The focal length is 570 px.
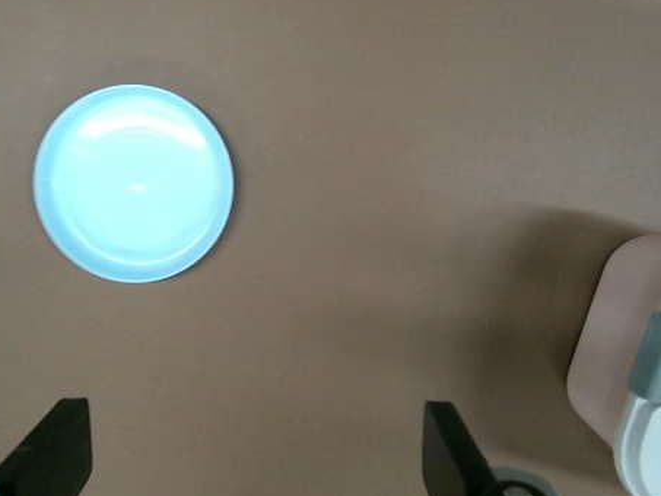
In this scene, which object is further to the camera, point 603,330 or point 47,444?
point 603,330

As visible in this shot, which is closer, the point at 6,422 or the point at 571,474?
the point at 6,422

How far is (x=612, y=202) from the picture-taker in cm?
57.4

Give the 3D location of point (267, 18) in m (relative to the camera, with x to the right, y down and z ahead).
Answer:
(-0.060, -0.219, 0.524)

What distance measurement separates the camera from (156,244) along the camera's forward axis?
53.8 centimetres

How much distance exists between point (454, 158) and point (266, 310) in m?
0.237

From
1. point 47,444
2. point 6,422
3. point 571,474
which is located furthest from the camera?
point 571,474

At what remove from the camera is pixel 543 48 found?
0.549 meters

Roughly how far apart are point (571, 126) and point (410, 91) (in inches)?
6.36

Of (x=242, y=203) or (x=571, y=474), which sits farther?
(x=571, y=474)

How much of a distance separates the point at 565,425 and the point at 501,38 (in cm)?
39.3

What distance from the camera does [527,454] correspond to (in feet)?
1.977

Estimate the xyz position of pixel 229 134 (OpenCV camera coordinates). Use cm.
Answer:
(-9.7, -10.9, 53.5)

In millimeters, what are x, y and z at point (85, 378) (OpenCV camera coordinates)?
(-245, 130, 555)

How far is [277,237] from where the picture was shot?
552mm

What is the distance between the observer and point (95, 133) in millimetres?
516

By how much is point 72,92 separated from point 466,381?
0.481m

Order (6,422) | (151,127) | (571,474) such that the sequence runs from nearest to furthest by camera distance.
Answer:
(151,127), (6,422), (571,474)

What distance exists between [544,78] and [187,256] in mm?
386

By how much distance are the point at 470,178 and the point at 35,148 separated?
0.423 m

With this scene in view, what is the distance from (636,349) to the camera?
471 millimetres

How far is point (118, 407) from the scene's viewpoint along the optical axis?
0.562m

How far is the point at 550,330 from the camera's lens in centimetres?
58.7
